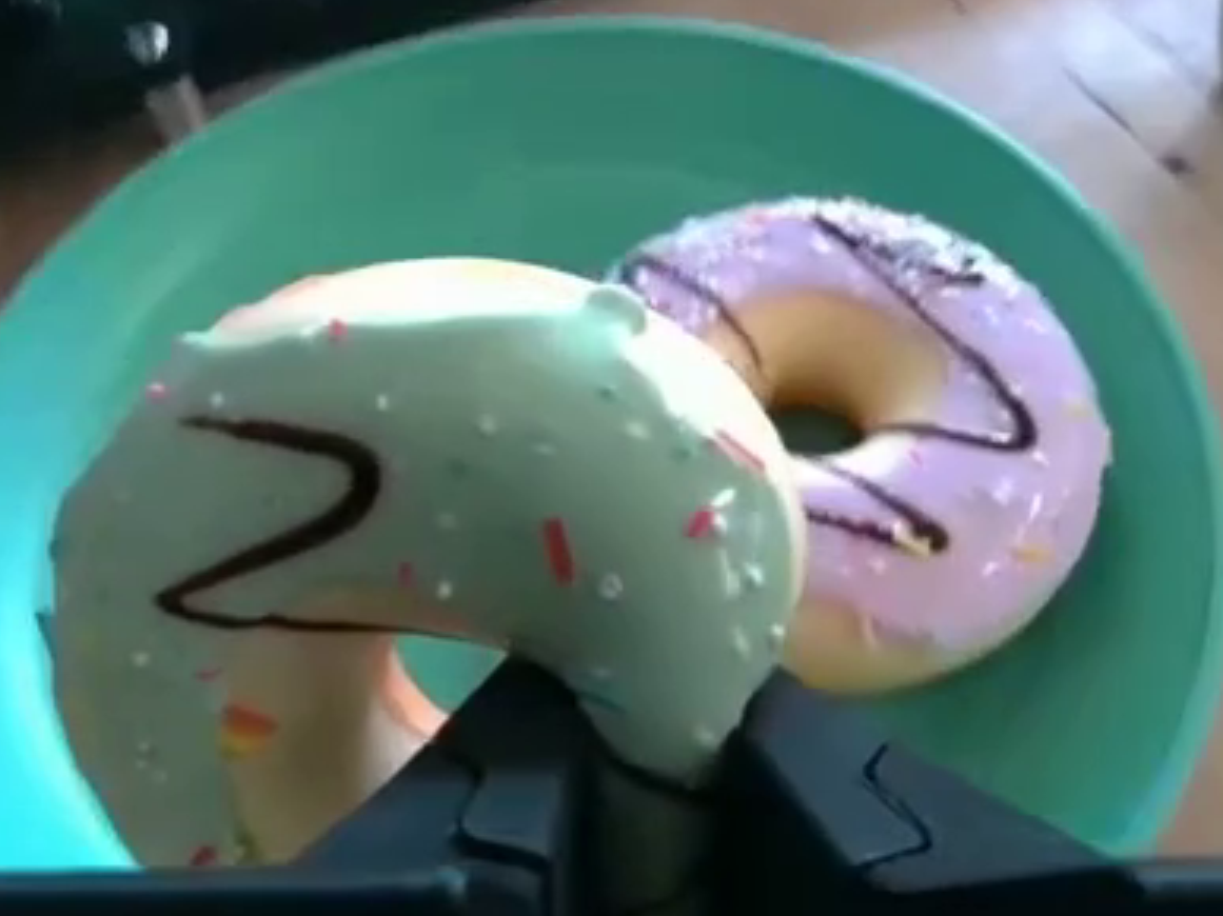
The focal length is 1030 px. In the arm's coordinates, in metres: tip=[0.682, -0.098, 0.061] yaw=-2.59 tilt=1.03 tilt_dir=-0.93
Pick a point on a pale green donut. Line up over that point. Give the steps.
Pale green donut: pixel (431, 525)
Spot straight below the gripper: (640, 651)
Gap right in the picture ~ -0.014 m
Gap up in the picture ~ -0.007 m, ignoring height (the point only appears above the landing spot because of the viewpoint)
Picture right, in the arm's axes = (cos(yaw), sin(yaw)) = (cos(-2.59), sin(-2.59)) = (-0.852, -0.524)
Picture up, in the arm's axes = (-sin(yaw), cos(yaw)) = (0.524, -0.852)
Move = gap right * picture right + gap up * picture up = -0.014 * (-0.852, -0.524) + (-0.007) * (0.524, -0.852) = (0.008, 0.013) m
Target = tip + move = (0.682, -0.098) + (0.008, 0.013) = (0.690, -0.085) m
Length of the move = sqrt(0.008**2 + 0.013**2) = 0.015 m
Already lined up (within 0.02 m)? 0.015 < 0.02, so yes
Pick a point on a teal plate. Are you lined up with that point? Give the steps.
Teal plate: pixel (1031, 728)
Spot straight below the gripper: (640, 651)
Gap right in the picture ~ 0.049 m
Gap up in the picture ~ 0.003 m
Picture right, in the arm's axes = (cos(yaw), sin(yaw)) = (cos(-2.59), sin(-2.59)) = (-0.852, -0.524)
Picture up, in the arm's axes = (-sin(yaw), cos(yaw)) = (0.524, -0.852)
Move = gap right * picture right + gap up * picture up = 0.049 * (-0.852, -0.524) + 0.003 * (0.524, -0.852) = (-0.040, -0.028) m
Target = tip + move = (0.682, -0.098) + (-0.040, -0.028) = (0.642, -0.126) m
Length of the move = sqrt((-0.040)**2 + (-0.028)**2) = 0.049 m
Lined up (within 0.02 m)? 0.049 >= 0.02, so no
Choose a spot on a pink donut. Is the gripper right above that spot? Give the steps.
Pink donut: pixel (908, 506)
Spot straight below the gripper: (640, 651)
Gap right in the picture ~ 0.036 m
Gap up in the picture ~ 0.027 m
Picture right, in the arm's axes = (cos(yaw), sin(yaw)) = (cos(-2.59), sin(-2.59)) = (-0.852, -0.524)
Picture up, in the arm's axes = (-sin(yaw), cos(yaw)) = (0.524, -0.852)
Move = gap right * picture right + gap up * picture up = 0.036 * (-0.852, -0.524) + 0.027 * (0.524, -0.852) = (-0.017, -0.042) m
Target = tip + move = (0.682, -0.098) + (-0.017, -0.042) = (0.665, -0.140) m
Length of the move = sqrt((-0.017)**2 + (-0.042)**2) = 0.045 m
Lined up (within 0.02 m)? 0.045 >= 0.02, so no
